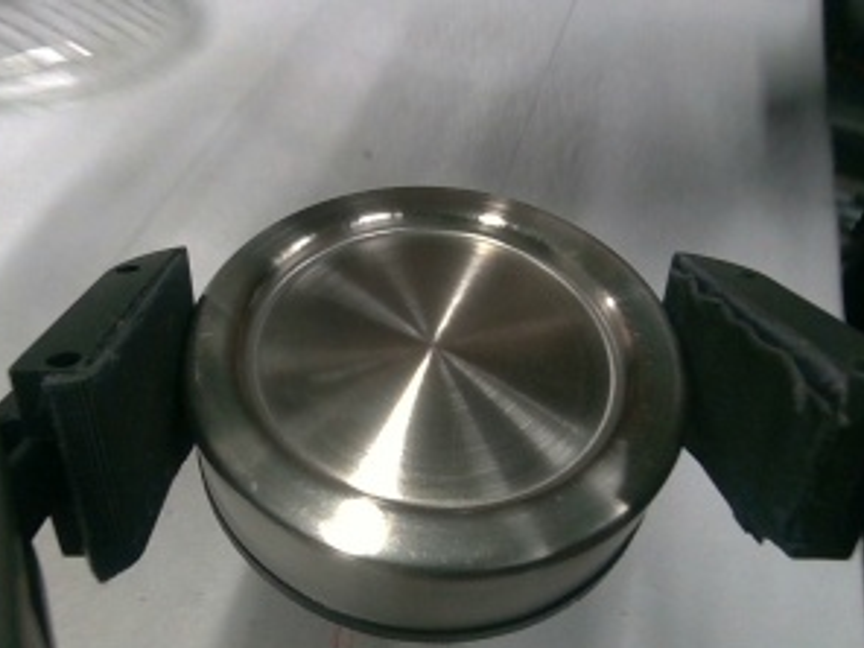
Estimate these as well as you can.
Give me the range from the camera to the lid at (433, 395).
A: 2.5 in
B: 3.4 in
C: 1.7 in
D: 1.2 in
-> B: 3.4 in
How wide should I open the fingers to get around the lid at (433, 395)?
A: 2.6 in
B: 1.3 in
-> A: 2.6 in
